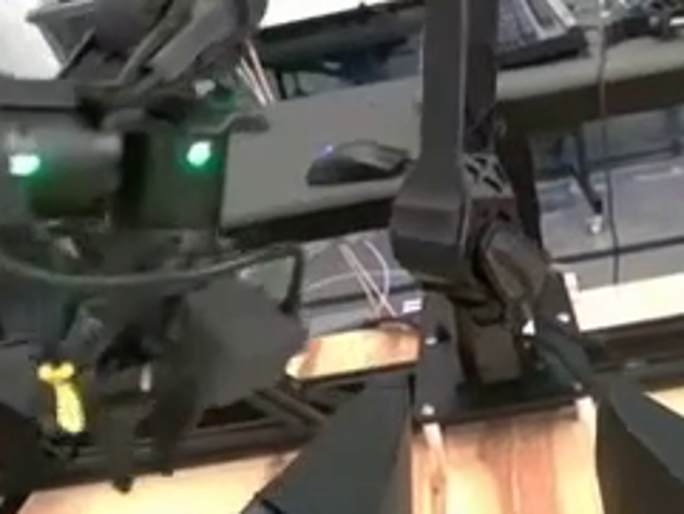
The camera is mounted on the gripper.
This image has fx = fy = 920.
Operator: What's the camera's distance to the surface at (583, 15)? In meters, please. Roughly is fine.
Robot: It's roughly 1.14 meters from the lens.
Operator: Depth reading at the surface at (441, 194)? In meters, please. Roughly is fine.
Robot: It's about 0.59 meters away.
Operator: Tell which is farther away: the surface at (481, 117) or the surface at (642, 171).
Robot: My answer is the surface at (642, 171).
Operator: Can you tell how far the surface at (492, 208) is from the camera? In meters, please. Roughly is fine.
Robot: 0.60 meters or so.
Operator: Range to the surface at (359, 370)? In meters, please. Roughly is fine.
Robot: Somewhere near 0.72 meters.
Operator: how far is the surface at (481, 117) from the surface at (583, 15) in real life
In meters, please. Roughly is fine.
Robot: 0.63 meters
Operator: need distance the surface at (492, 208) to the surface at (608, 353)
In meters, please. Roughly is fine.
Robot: Close to 0.15 meters.
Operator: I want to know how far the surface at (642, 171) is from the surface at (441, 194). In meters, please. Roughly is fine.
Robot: Estimated: 3.18 meters.
